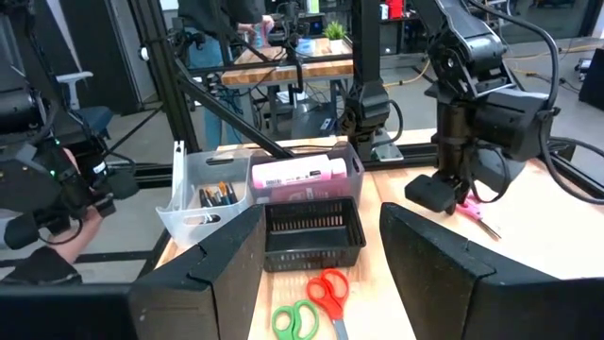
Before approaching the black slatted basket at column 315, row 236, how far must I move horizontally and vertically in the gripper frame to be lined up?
0.5 in right, 8.8 in down

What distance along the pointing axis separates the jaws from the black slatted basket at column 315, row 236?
~13.0 in

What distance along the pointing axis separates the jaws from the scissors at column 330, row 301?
~8.1 in

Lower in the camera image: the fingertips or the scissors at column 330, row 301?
the scissors at column 330, row 301

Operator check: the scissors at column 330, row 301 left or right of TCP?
right

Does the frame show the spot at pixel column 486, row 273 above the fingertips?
no

